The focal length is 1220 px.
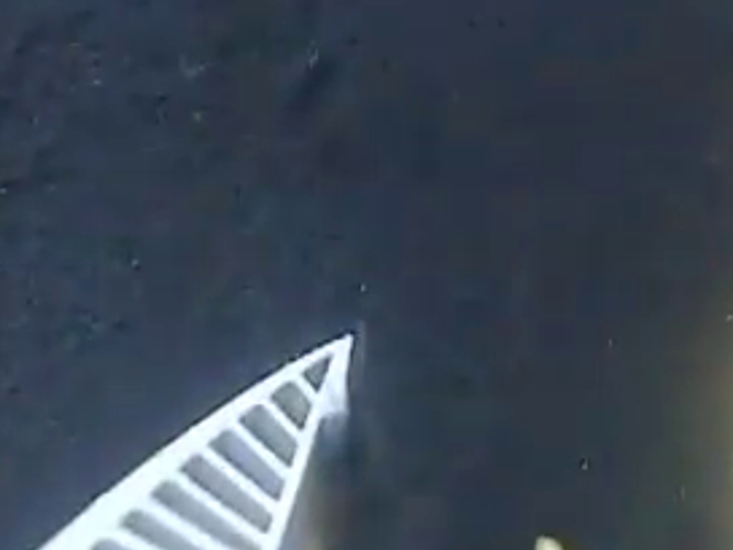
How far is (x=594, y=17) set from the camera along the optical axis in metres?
0.286

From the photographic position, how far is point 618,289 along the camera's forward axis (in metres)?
0.247

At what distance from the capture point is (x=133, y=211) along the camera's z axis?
23.2 centimetres

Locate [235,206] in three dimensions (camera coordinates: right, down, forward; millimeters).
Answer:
(-25, -13, 238)

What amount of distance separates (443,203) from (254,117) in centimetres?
4.2

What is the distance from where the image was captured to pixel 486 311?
0.237 metres

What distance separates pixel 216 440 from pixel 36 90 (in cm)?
14.7

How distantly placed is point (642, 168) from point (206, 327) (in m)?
0.104

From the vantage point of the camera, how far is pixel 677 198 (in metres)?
0.263

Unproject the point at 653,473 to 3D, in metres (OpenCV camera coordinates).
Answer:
(0.053, 0.037, 0.227)

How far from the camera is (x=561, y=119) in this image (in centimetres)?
26.7

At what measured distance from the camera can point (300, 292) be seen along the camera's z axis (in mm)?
230

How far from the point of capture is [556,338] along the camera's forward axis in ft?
0.776

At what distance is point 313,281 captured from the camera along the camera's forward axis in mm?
232

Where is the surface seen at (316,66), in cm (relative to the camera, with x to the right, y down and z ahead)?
(-1.1, -4.4, 25.9)

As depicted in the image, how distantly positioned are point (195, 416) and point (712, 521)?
0.096m
